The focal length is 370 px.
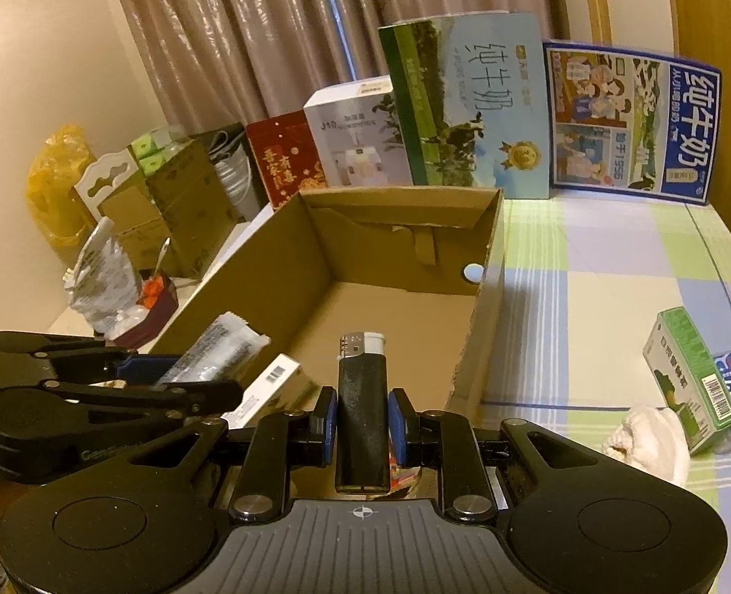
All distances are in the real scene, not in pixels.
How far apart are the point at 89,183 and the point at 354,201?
1.296 metres

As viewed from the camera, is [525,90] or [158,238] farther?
[158,238]

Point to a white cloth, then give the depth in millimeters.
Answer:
(654, 436), 179 millimeters

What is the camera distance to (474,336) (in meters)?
0.200

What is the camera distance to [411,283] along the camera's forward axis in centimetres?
40.6

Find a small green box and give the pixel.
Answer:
[687, 376]

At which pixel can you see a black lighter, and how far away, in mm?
[361,411], 133 mm

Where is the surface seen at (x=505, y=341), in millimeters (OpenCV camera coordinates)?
(133, 41, 336)

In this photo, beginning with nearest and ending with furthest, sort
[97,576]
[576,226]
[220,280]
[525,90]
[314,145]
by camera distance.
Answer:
1. [97,576]
2. [220,280]
3. [525,90]
4. [576,226]
5. [314,145]

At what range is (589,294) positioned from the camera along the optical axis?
0.349 metres

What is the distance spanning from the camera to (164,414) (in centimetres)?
13.2

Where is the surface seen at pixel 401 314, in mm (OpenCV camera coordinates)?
(38, 19, 392)

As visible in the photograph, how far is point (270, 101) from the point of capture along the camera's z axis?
138.7 centimetres

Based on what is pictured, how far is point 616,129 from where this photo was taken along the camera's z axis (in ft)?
1.311

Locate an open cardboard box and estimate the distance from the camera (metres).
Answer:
(243,282), 0.327 metres

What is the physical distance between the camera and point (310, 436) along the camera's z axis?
0.096m

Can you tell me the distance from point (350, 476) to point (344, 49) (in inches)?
57.09

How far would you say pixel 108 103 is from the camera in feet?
4.238

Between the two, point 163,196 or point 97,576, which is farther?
point 163,196

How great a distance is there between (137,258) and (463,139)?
3.615 ft

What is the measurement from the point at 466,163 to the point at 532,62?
0.174m

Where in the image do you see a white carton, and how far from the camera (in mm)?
(271,381), 313 mm
